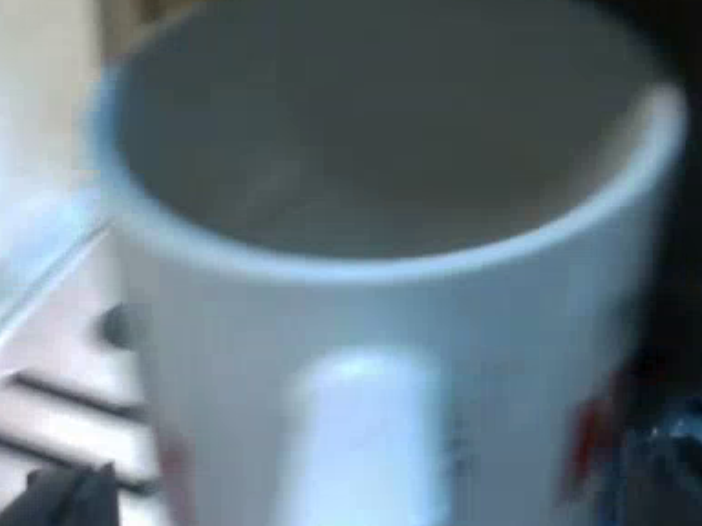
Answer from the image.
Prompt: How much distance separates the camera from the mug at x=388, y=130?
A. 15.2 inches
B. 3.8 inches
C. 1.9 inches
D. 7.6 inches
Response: D. 7.6 inches

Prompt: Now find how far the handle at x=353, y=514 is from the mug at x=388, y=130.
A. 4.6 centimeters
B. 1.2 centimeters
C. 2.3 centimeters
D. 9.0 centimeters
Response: D. 9.0 centimeters

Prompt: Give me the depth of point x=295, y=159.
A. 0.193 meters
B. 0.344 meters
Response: A. 0.193 meters

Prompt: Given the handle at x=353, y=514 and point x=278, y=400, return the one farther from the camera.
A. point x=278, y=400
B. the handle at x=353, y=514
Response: A. point x=278, y=400

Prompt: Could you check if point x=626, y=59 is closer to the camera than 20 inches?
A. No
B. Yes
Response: B. Yes

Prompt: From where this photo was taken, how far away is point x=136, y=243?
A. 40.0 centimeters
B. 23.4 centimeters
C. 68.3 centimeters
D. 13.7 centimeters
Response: D. 13.7 centimeters

